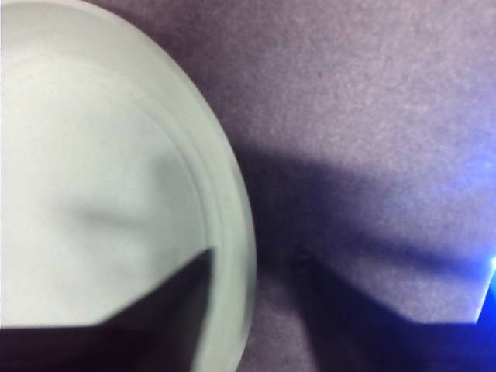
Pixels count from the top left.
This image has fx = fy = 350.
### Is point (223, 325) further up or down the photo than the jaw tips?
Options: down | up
down

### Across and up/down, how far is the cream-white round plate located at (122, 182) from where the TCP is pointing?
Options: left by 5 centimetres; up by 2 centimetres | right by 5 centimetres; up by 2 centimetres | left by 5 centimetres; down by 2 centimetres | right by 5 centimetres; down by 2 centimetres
left by 5 centimetres; up by 2 centimetres

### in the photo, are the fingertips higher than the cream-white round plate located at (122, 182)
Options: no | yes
no

